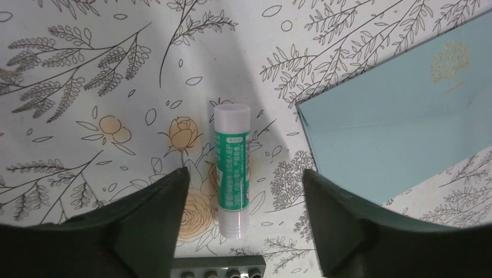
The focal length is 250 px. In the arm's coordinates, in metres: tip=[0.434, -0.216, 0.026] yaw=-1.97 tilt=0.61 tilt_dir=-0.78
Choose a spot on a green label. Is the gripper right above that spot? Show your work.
Green label: pixel (231, 143)
Going straight down, the gripper lands at: (243, 172)
Gap right in the image ≈ -0.009 m
Gap up in the image ≈ 0.021 m
Image right, in the arm's axes = (cos(yaw), sin(yaw)) = (cos(-1.97), sin(-1.97)) = (-0.389, -0.921)
Image up, in the arm's axes = (-sin(yaw), cos(yaw)) = (0.921, -0.389)
Move = gap right * image right + gap up * image up = -0.009 * (-0.389, -0.921) + 0.021 * (0.921, -0.389) = (0.023, 0.000) m
Goal = tip + move = (0.434, -0.216) + (0.023, 0.000) = (0.457, -0.216) m
Distance to move = sqrt(0.023^2 + 0.000^2) = 0.023 m
Lined up (within 0.02 m)? 0.023 >= 0.02, so no
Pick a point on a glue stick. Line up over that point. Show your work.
Glue stick: pixel (231, 113)
Going straight down, the gripper lands at: (243, 172)
Gap right in the image ≈ -0.008 m
Gap up in the image ≈ 0.038 m
Image right, in the arm's axes = (cos(yaw), sin(yaw)) = (cos(-1.97), sin(-1.97)) = (-0.389, -0.921)
Image up, in the arm's axes = (-sin(yaw), cos(yaw)) = (0.921, -0.389)
Move = gap right * image right + gap up * image up = -0.008 * (-0.389, -0.921) + 0.038 * (0.921, -0.389) = (0.038, -0.007) m
Goal = tip + move = (0.434, -0.216) + (0.038, -0.007) = (0.472, -0.223) m
Distance to move = sqrt(0.038^2 + (-0.007)^2) = 0.039 m
Lined up already (within 0.02 m)? 0.039 >= 0.02, so no
